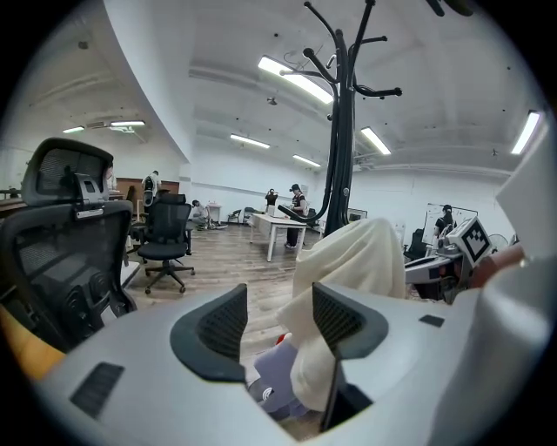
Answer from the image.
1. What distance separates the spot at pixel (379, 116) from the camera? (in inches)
86.0 in
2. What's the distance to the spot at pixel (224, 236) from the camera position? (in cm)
343.5 cm
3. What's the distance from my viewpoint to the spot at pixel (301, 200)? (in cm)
323.7 cm
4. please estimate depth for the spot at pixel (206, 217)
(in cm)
371.5 cm
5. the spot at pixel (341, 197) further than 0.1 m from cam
Yes
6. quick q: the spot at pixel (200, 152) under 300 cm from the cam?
No
